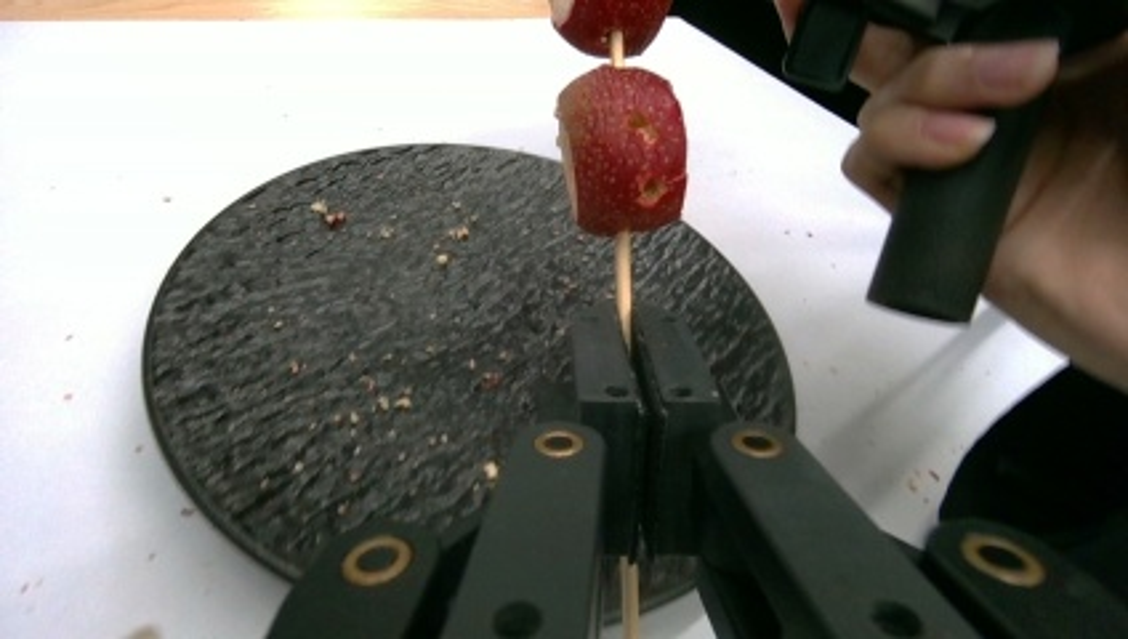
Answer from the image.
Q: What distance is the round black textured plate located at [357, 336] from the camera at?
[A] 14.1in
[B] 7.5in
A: B
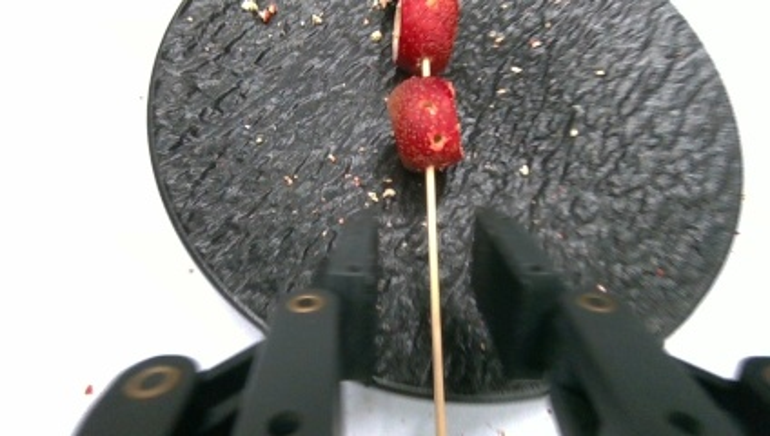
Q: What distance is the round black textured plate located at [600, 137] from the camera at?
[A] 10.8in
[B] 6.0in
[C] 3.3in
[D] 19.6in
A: B
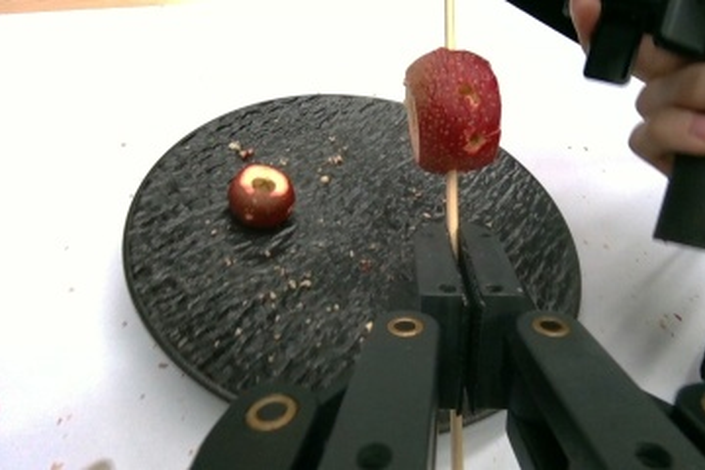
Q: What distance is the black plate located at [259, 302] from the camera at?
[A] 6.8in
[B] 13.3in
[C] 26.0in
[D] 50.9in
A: A
